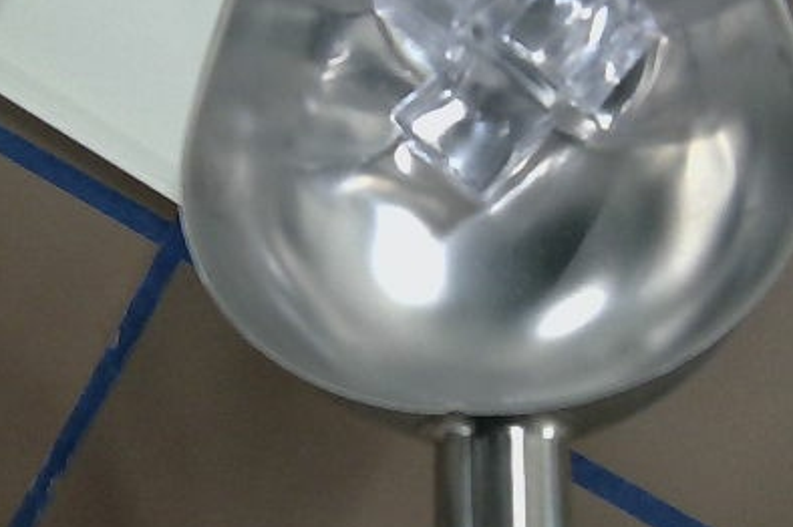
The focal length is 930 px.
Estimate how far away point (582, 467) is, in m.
0.320
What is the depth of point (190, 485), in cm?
34.2
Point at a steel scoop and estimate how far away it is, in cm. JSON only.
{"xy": [512, 322], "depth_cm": 13.2}
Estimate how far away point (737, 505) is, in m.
0.311
